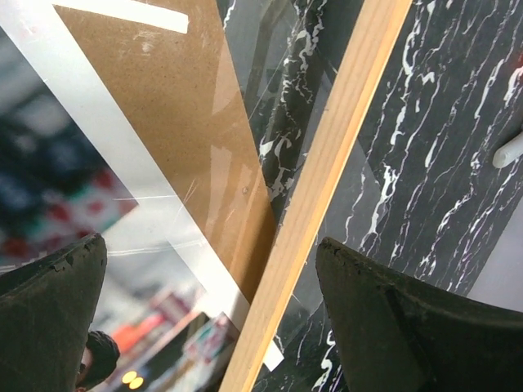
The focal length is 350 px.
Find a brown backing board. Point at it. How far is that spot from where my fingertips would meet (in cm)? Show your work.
Where the fingertips would meet: pixel (210, 241), depth ≈ 14.9 cm
Brown backing board: pixel (374, 37), depth ≈ 15.9 cm
Ahead = object depth − fingertip depth = 15.9 − 14.9 = 1.0 cm
Right of the fingertips ≈ 7.4 cm
Down from the fingertips ≈ -9.1 cm
Total distance = √(ahead² + right² + down²) = √(1.0² + 7.4² + (-9.1)²) = 11.8 cm
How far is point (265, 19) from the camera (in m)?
0.160
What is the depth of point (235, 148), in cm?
17.9
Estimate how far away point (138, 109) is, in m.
0.142
